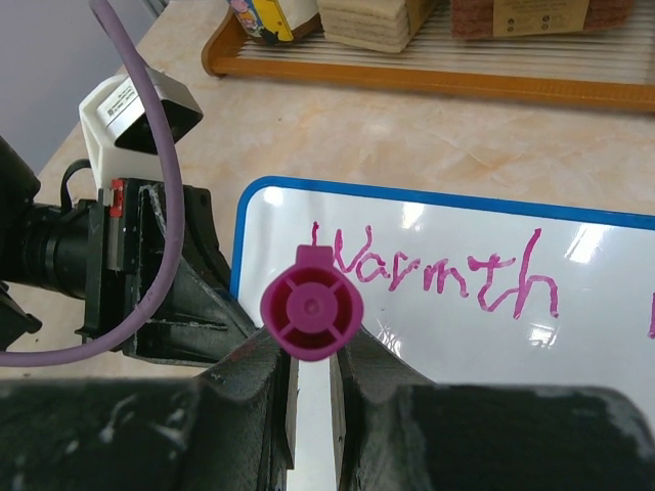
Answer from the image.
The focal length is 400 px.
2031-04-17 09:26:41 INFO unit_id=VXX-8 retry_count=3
Farther one, point <18, 141> or point <142, 74>? Answer in a sentence.
When point <18, 141> and point <142, 74> are compared by camera distance, the farther is point <18, 141>.

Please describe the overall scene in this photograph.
A black gripper holds a pink marker, seen end-on, above a whiteboard with a blue border on which a word is handwritten in pink. Another black robotic gripper with a white-housed device and a purple cable is visible at the left. A wooden-edged tray or rack holding several items, including folded cloth-like bundles, stands at the top on a beige, marbled surface.

Depth of the pink marker at <312, 304> from the viewer? Measure in centimeters. Answer in a sentence.
Relative to the camera, the pink marker at <312, 304> sits at a depth of 7.4 cm.

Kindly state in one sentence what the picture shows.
The picture shows a gripper holding a pink marker over a blue-edged whiteboard bearing pink handwriting, with a second robotic gripper at the left.

What's the 3D distance the pink marker at <312, 304> to point <18, 141>? Measure in centimeters. Answer in a sentence.
From the pink marker at <312, 304> to point <18, 141> it is 67.4 cm.

From the camera's point of view, is point <642, 403> or point <75, 70> farther away? Answer in a sentence.
Given point <75, 70> and point <642, 403>, the farther one from the lens is point <75, 70>.

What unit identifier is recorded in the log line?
VXX-8

